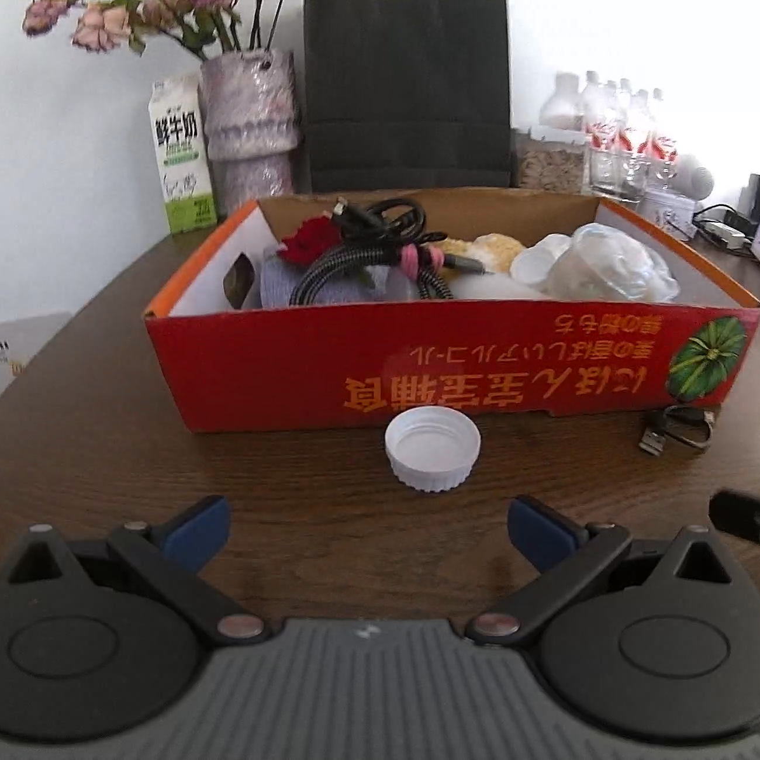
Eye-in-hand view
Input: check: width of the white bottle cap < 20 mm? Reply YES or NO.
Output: NO.
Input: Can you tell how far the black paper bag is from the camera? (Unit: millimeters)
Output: ~447 mm.
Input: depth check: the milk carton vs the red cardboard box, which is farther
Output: The milk carton.
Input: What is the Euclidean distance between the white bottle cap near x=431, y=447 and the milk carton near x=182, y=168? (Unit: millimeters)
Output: ~553 mm.
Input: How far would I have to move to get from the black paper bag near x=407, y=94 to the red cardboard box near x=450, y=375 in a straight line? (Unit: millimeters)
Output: ~439 mm.
